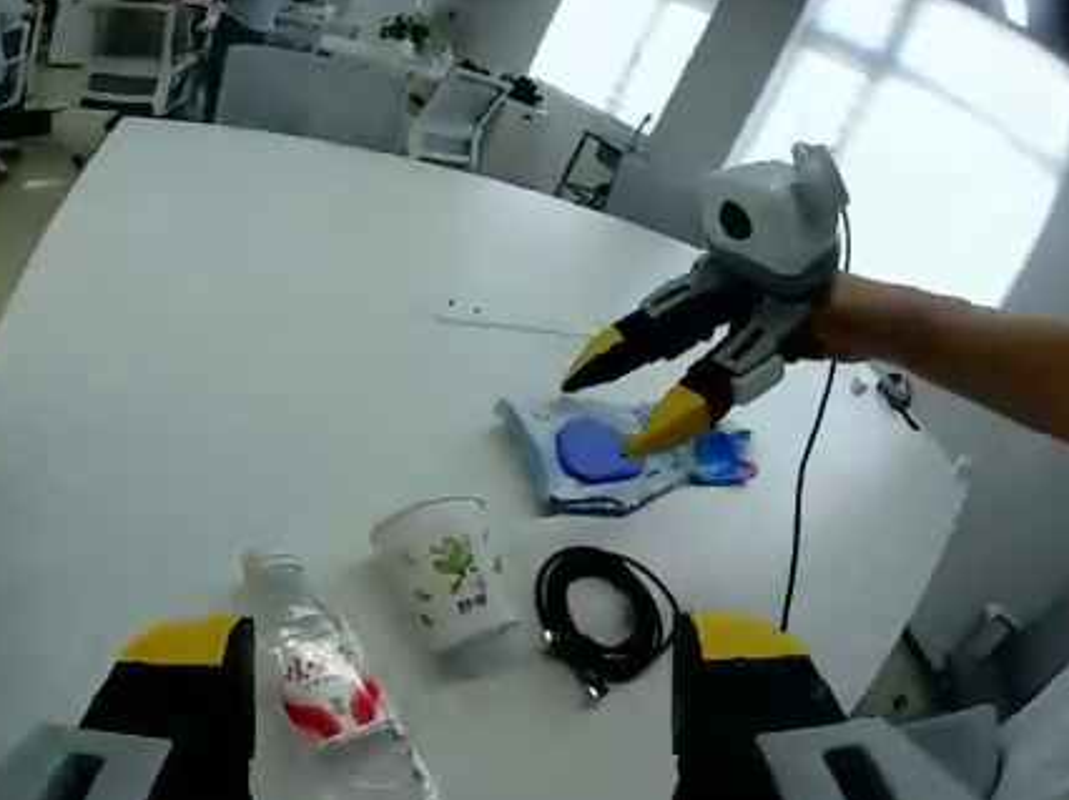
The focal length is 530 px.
- How wide is the paper cup from the gripper's point of view? (Unit: metres) A rough figure will do.
- 0.06 meters
- The paper cup is how far from the camera? (Unit: metres) A rough figure will do.
- 0.27 meters
- What's the range from the camera to the white bench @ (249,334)? (Unit: metres) A rough figure will do.
- 0.44 meters
- What is the distance between the camera and the plastic bottle? (Unit: metres) A rough figure will do.
- 0.18 meters
- What's the distance between the white bench and the paper cup @ (445,573)? (Unit: metres) A rough figure will do.
- 0.29 meters
